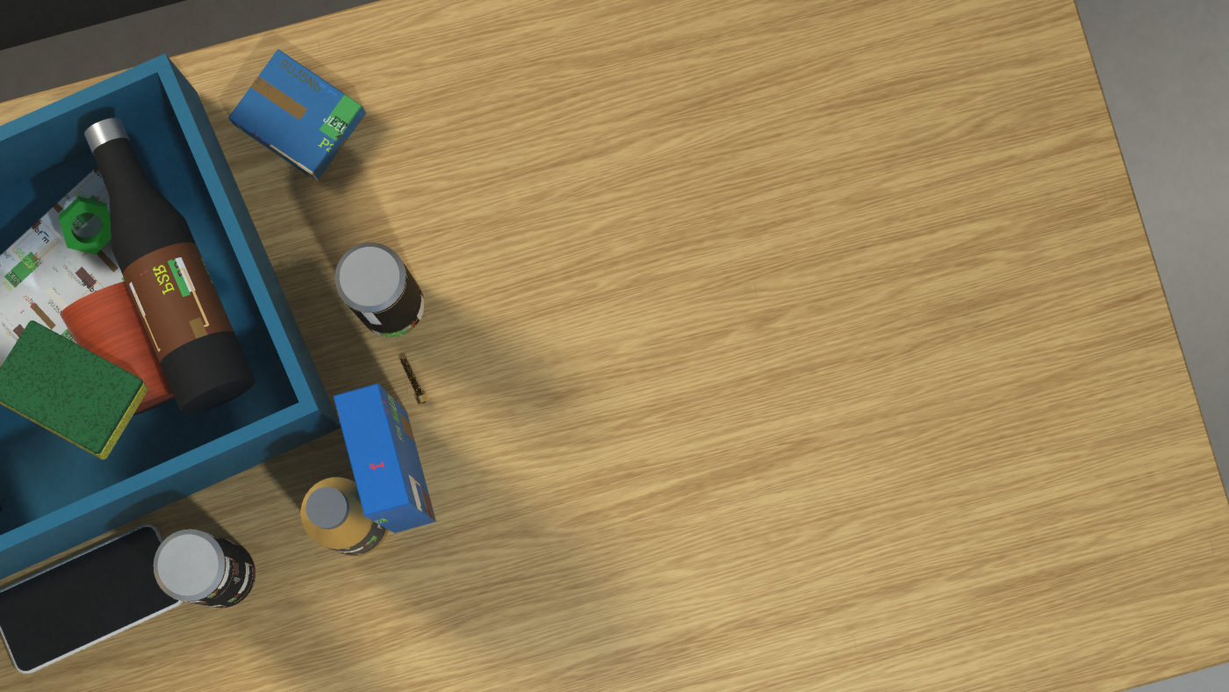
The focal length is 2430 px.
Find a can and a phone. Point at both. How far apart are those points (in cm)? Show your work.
Can: at (379, 289), depth ≈ 181.0 cm
Phone: at (82, 600), depth ≈ 191.0 cm
Difference across the image ≈ 34.2 cm
Depth difference = 191.0 - 181.0 = 10.0 cm
Distance = sqrt(difference across the image^2 + depth difference^2) = sqrt(34.2^2 + 10.0^2) = 35.6 cm
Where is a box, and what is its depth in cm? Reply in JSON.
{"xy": [384, 458], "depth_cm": 174.7}
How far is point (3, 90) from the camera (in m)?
2.663
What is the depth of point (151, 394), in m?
1.856
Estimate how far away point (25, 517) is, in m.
1.926
